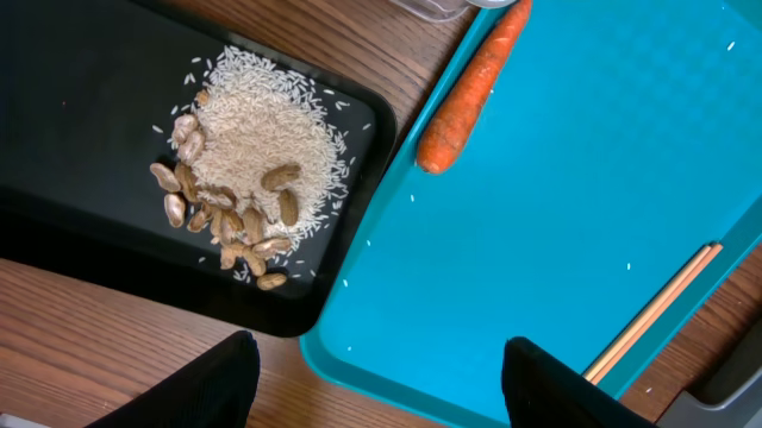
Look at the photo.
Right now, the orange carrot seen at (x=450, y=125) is 191mm from the gripper tips.
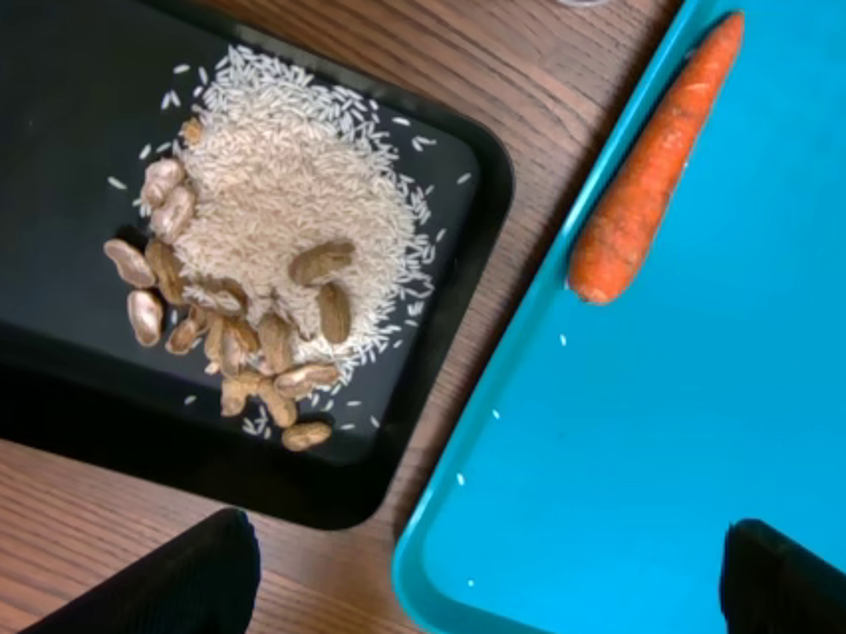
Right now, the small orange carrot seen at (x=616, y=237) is 192mm from the gripper tips.
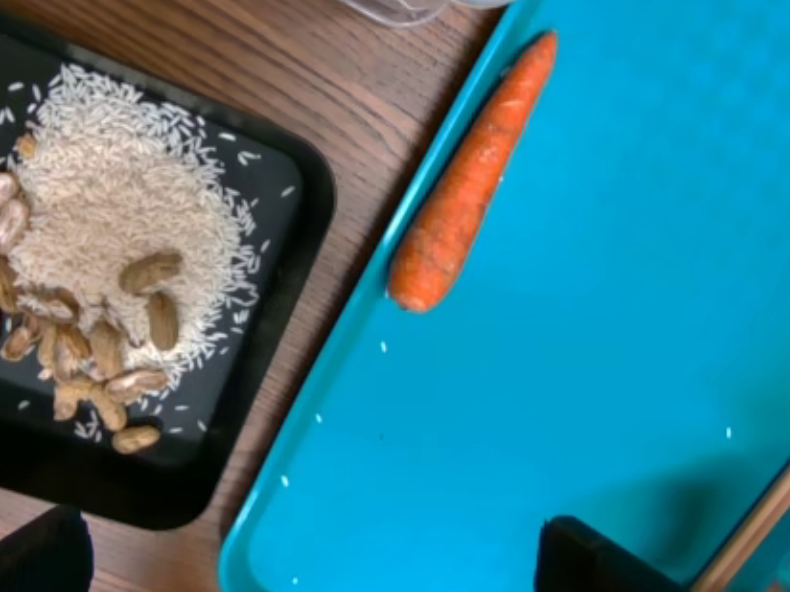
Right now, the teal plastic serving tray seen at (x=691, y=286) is 288mm from the gripper tips.
